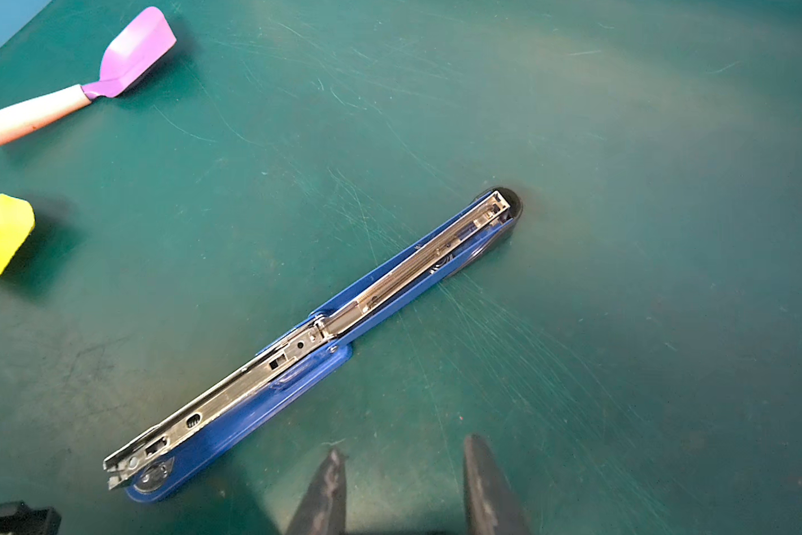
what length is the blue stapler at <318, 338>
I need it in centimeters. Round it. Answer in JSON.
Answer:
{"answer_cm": 27}
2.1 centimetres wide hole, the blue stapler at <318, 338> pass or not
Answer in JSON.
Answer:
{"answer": false}
